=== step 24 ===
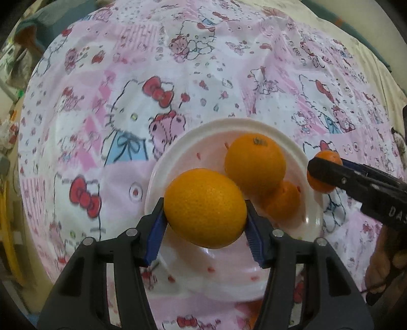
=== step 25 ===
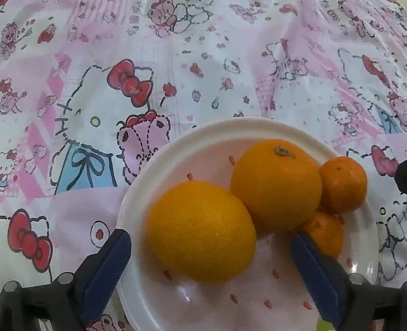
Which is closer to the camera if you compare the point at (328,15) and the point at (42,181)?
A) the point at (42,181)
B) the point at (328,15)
A
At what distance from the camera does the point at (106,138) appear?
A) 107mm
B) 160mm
B
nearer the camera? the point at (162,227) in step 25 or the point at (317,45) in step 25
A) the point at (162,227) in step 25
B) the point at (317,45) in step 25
A
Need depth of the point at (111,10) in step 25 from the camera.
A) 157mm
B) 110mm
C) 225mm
C
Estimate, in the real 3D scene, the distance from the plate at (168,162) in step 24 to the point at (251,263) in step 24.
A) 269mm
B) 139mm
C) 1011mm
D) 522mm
B
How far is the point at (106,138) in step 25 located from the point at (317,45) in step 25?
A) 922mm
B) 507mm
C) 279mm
C
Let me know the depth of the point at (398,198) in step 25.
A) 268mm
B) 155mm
B
